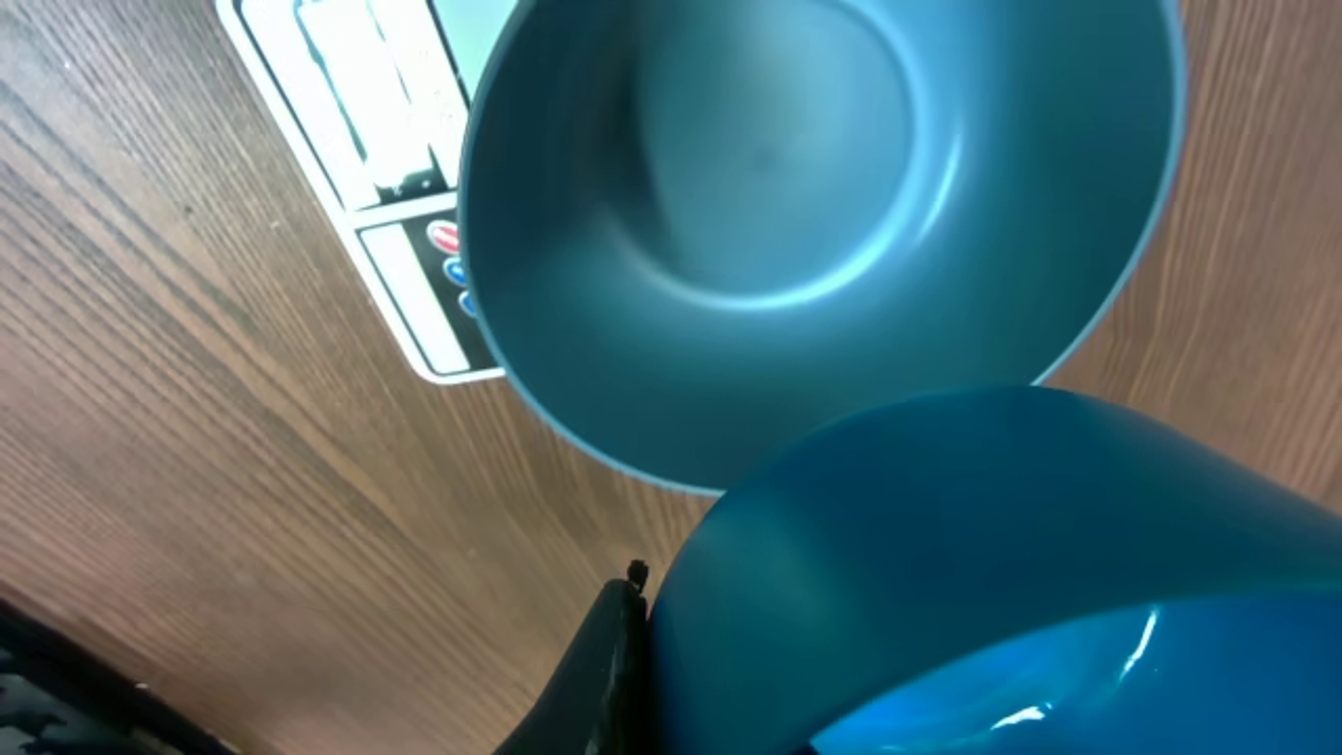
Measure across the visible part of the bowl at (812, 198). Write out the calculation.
Real size ≈ 16.6 cm
Opposite edges: (464, 246), (1143, 246)
Size in pixels = 1143 - 464 = 679 px
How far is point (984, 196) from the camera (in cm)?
20.6
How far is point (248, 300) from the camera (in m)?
0.260
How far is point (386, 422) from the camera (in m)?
0.305
